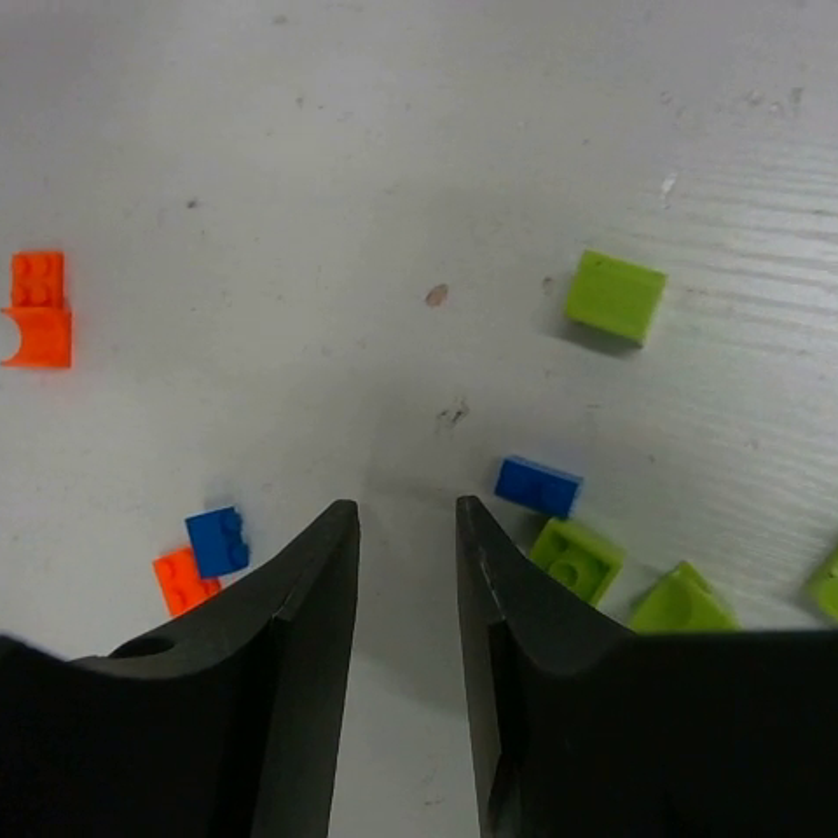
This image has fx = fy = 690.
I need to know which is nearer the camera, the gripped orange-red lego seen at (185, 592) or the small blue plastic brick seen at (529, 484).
The small blue plastic brick is nearer.
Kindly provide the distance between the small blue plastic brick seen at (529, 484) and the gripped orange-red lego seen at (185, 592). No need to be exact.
About 10 cm apart.
